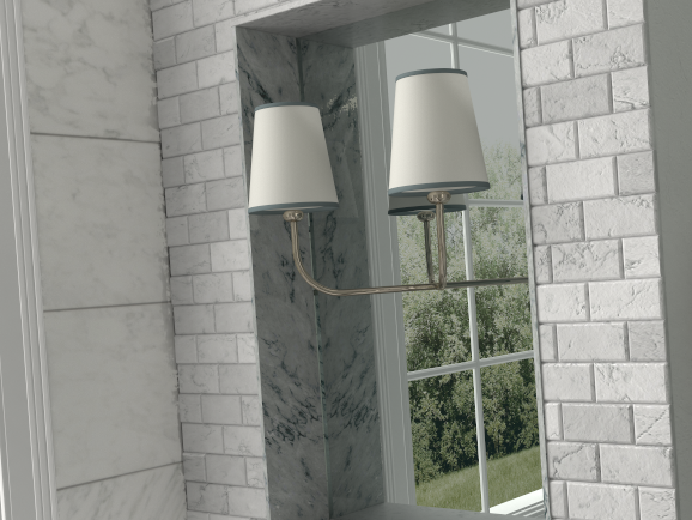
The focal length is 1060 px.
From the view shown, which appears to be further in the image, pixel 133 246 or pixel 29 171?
pixel 133 246

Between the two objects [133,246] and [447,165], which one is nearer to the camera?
[447,165]

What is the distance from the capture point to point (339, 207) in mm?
2126

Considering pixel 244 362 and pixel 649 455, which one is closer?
pixel 649 455

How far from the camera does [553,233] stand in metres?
1.77

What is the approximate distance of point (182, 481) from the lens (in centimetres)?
244

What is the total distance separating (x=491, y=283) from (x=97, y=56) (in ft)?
3.26

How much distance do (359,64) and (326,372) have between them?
26.8 inches

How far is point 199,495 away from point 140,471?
147 mm

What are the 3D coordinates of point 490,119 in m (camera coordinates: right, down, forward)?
(0.28, -0.27, 2.07)

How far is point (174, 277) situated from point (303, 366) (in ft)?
1.20

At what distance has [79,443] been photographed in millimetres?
2251

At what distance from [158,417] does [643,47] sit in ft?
4.43

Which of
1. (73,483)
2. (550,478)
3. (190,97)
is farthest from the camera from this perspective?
(190,97)

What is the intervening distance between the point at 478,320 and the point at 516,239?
186 millimetres

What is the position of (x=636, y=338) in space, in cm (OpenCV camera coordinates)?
(47, 13, 167)

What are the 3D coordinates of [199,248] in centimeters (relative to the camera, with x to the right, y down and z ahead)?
(-32, -2, 238)

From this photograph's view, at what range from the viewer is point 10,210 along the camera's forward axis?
7.12 feet

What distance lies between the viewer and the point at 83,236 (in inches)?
90.2

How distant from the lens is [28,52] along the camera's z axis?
7.31 ft

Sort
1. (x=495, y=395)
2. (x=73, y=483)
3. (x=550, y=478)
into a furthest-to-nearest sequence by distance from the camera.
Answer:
(x=73, y=483)
(x=495, y=395)
(x=550, y=478)

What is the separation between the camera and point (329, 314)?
2372 millimetres

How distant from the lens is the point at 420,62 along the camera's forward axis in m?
2.18
